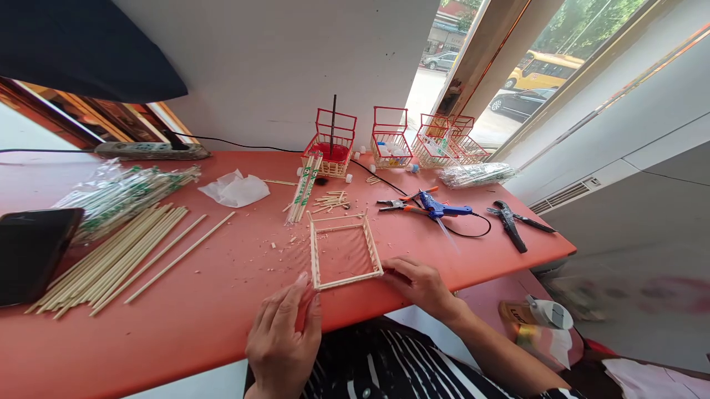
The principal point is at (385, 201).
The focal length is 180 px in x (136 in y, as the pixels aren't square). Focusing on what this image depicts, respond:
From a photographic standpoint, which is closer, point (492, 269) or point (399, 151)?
point (492, 269)

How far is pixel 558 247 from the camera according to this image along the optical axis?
0.441 m

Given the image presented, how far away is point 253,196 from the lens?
0.375m

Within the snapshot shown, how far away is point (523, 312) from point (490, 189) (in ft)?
1.656

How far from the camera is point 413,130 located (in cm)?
63.4

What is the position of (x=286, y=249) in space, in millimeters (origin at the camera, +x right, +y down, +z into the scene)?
(-177, 114, 317)

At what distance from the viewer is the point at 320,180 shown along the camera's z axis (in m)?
0.463

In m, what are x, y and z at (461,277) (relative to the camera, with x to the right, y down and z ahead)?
(0.145, 0.192, 0.339)

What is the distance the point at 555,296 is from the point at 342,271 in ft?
3.665

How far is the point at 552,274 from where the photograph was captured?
3.070 ft

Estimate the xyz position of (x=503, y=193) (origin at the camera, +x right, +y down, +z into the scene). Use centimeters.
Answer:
(37.5, -3.4, 56.7)

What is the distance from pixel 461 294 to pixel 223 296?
0.720 meters

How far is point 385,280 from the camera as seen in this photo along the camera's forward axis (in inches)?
11.20

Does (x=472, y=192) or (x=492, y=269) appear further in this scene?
(x=472, y=192)

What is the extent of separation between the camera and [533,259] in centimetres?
39.7

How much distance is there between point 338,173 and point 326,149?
9.1 centimetres

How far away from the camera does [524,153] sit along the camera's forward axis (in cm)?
102.3

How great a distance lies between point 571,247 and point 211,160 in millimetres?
966

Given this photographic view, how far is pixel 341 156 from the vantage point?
18.52 inches

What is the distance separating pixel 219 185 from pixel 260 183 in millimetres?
88
